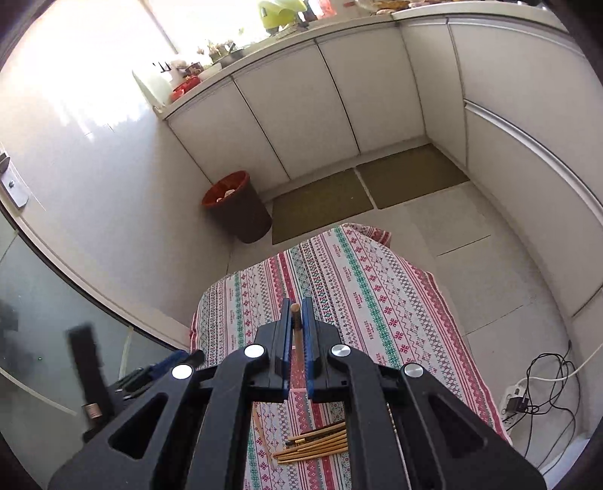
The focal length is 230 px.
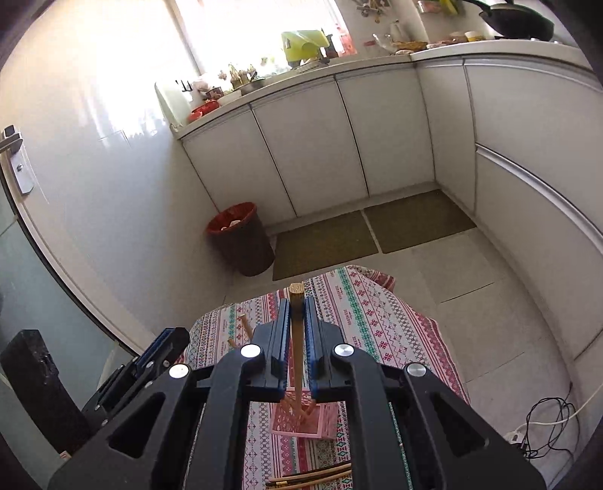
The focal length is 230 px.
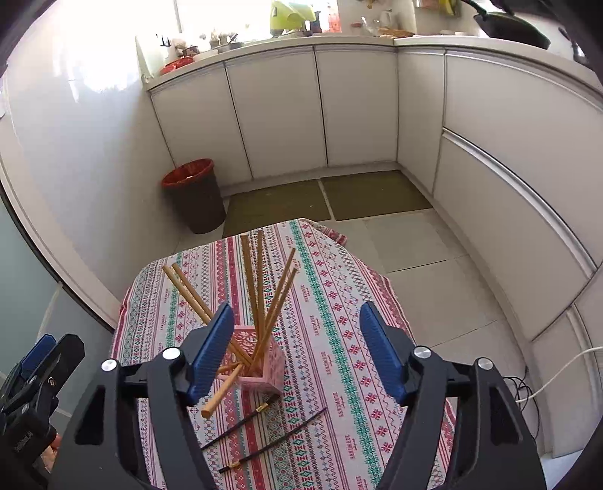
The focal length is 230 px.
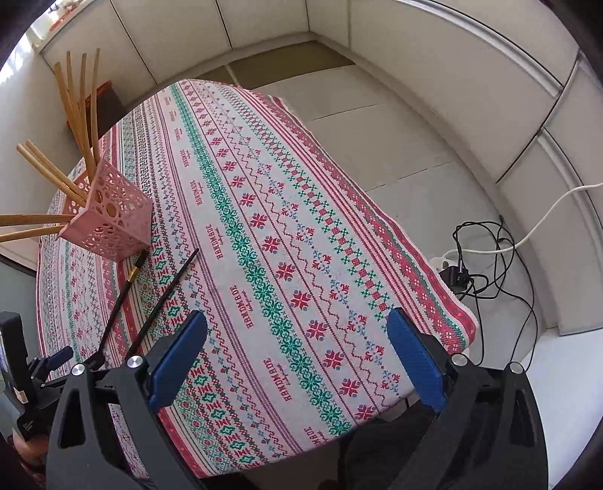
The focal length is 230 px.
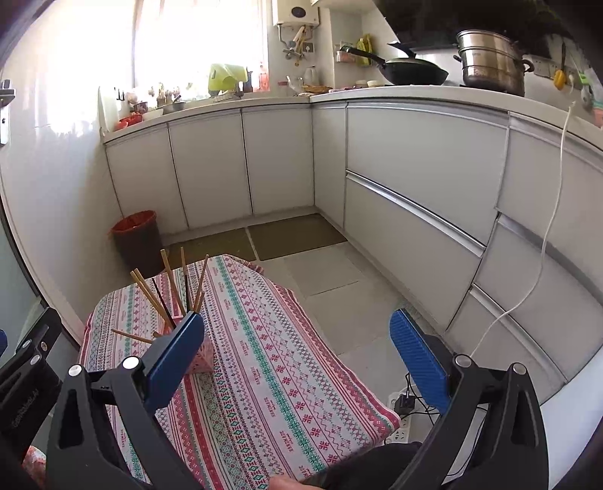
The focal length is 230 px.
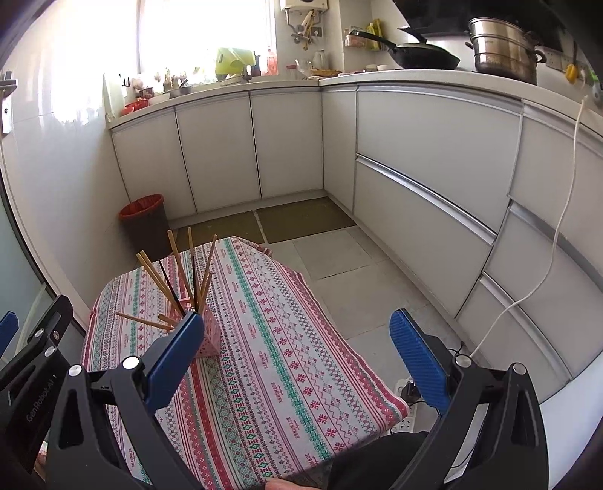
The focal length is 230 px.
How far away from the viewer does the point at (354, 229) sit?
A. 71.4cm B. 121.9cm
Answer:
B.
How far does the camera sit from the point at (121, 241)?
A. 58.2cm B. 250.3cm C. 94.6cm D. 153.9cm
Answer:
C.
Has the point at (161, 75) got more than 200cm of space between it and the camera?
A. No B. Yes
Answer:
A.
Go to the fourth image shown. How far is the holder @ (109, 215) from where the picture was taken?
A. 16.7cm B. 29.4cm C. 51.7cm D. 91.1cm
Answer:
A.
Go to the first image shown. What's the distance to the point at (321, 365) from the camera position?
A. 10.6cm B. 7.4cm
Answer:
B.
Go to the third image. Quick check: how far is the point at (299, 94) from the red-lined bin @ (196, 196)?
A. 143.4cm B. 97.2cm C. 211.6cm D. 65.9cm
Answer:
D.
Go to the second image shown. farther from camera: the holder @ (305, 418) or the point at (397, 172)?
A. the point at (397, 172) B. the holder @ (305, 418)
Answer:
A.
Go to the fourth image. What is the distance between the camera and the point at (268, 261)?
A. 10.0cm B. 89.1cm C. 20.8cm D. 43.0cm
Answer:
C.
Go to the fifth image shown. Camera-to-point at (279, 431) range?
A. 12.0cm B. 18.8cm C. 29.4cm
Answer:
C.
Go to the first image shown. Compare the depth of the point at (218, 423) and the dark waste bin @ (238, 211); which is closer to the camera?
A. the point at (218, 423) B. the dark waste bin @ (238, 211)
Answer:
A.
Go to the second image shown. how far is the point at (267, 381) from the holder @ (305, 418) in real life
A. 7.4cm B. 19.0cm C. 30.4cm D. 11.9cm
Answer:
C.
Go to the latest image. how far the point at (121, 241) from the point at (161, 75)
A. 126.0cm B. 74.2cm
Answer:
A.
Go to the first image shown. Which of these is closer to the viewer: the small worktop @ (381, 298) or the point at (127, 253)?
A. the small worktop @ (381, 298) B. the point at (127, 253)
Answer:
A.
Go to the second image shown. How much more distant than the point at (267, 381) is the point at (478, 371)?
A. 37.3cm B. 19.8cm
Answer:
A.
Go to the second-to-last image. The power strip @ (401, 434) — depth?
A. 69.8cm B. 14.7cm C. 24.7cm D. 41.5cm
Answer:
D.
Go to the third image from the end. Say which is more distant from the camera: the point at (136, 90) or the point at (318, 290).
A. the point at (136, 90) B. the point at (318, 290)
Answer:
A.
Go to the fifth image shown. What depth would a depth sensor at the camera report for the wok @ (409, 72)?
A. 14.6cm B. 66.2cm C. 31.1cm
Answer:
B.
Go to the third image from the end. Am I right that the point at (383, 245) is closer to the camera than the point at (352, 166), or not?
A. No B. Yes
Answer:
B.
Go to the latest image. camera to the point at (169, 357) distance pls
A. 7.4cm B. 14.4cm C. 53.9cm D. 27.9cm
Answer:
A.
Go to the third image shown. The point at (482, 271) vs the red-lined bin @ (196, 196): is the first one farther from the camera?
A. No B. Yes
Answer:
A.
